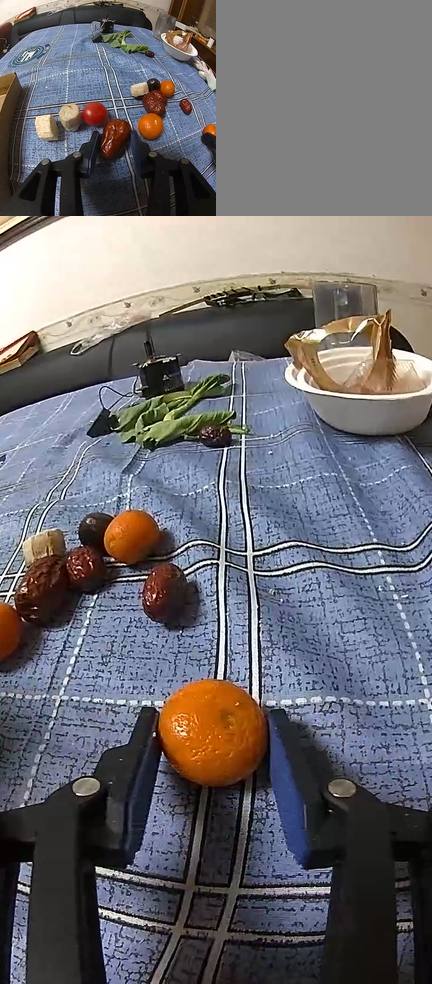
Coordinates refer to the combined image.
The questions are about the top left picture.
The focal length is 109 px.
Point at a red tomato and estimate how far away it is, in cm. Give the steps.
Location: (95, 113)
Opposite edges: (93, 126), (97, 101)
Apparent size = √((97 - 93)² + (126 - 101)²) = 25 px
Physical size ≈ 2.8 cm
Depth = focal length × physical size / apparent size = 109 × 2.8 / 25 = 12.2 cm
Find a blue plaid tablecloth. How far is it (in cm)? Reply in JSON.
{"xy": [80, 71], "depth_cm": 18.9}
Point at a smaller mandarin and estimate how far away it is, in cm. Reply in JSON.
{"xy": [167, 88], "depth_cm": 17.2}
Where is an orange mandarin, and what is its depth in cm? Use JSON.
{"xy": [150, 126], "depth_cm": 12.1}
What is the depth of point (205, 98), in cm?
21.2
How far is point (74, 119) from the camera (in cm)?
10.9
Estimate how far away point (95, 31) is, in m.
0.373
